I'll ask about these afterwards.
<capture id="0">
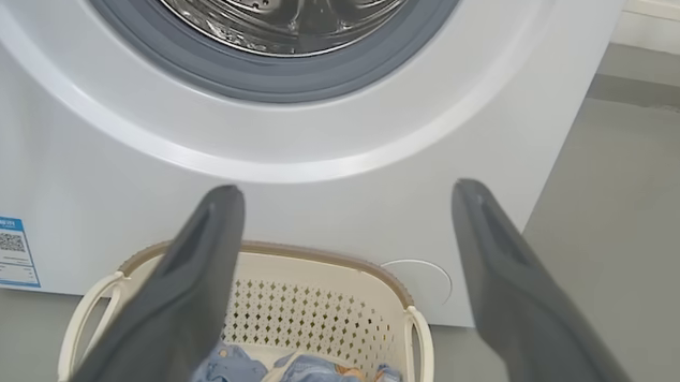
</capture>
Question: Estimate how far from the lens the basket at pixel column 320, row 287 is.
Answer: 577 millimeters

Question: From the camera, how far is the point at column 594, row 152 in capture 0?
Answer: 1077 millimeters

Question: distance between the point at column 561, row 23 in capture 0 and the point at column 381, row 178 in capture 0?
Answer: 212 millimeters

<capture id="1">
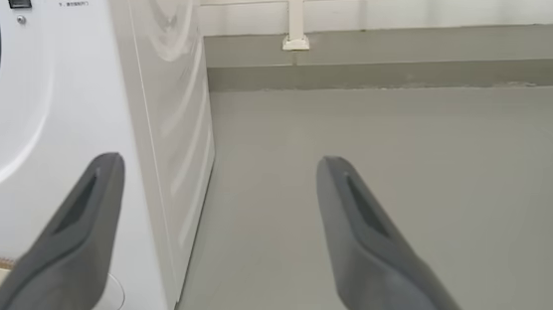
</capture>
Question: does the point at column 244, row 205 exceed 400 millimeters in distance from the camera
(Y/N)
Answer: Y

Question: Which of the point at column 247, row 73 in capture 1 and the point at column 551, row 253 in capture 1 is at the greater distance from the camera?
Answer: The point at column 247, row 73 in capture 1

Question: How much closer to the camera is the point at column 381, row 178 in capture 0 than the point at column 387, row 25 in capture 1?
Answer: 881 millimeters

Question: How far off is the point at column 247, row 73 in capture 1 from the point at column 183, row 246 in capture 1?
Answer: 636 millimeters

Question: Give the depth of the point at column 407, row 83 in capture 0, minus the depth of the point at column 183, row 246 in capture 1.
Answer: -244 millimeters

